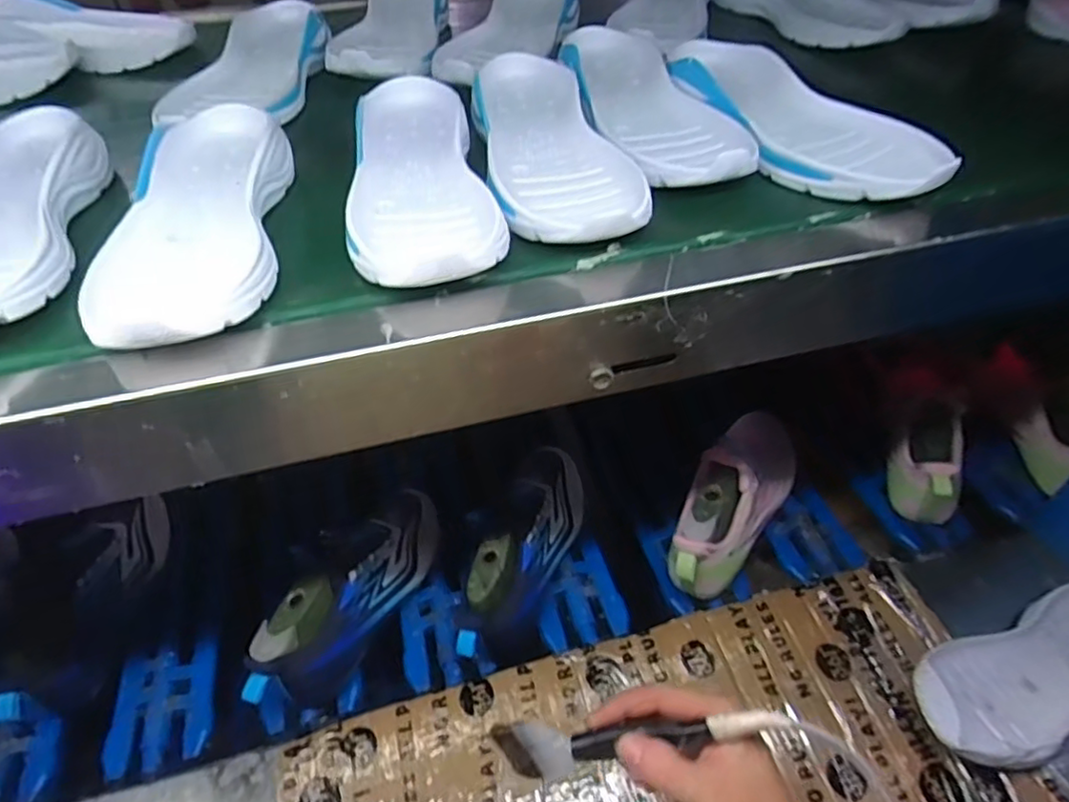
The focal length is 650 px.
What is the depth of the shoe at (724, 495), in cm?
69.5
